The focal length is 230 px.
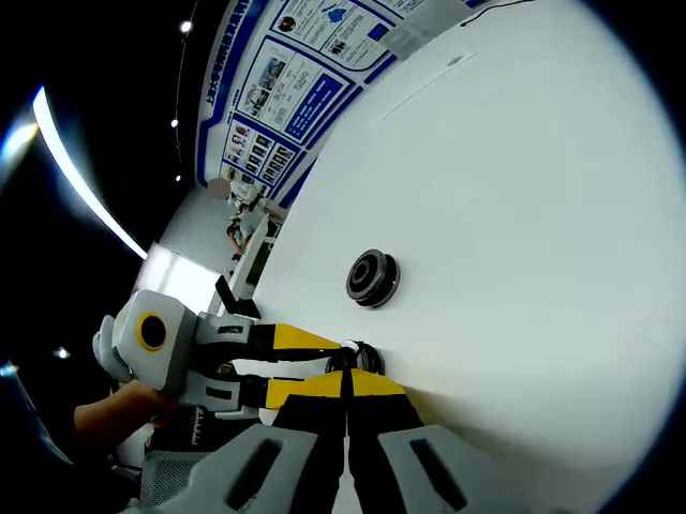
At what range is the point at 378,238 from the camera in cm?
21.3

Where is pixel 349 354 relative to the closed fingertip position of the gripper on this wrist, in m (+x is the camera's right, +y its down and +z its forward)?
(-0.002, -0.004, 0.013)

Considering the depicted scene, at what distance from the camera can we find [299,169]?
290.6cm

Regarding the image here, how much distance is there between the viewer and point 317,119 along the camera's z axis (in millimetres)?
2112

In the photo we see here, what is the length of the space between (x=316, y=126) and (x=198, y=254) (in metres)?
2.847

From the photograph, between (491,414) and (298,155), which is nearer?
(491,414)

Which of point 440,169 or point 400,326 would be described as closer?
point 400,326

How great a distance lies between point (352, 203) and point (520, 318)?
0.886 feet

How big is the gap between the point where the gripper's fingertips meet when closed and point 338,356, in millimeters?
21

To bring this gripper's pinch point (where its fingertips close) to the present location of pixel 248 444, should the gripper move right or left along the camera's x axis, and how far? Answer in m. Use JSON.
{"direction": "left", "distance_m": 0.033}

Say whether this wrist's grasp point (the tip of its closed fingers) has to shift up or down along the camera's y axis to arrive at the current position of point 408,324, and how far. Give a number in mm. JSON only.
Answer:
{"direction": "up", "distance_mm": 24}

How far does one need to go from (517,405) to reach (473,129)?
21.2cm

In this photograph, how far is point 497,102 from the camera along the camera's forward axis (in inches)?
5.37

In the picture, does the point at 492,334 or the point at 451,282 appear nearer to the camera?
the point at 492,334

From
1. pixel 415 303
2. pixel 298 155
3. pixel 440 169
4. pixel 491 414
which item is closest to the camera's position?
pixel 491 414

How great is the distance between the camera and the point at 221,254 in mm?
3517

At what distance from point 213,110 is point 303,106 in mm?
1295

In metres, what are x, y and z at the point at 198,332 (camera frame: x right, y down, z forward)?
(-0.125, 0.056, 0.155)

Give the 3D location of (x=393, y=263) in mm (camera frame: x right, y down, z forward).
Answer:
(34, -1, 165)

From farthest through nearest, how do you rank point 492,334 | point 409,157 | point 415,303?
point 409,157 > point 415,303 > point 492,334

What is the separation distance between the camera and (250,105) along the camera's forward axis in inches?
78.27

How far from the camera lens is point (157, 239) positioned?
9.739 ft

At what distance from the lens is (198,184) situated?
351.4 centimetres

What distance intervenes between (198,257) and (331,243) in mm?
3943

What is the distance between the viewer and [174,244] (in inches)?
123.31

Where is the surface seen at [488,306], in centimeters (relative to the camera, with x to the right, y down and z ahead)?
(7.0, 2.1, 9.6)

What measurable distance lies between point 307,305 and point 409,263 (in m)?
0.162
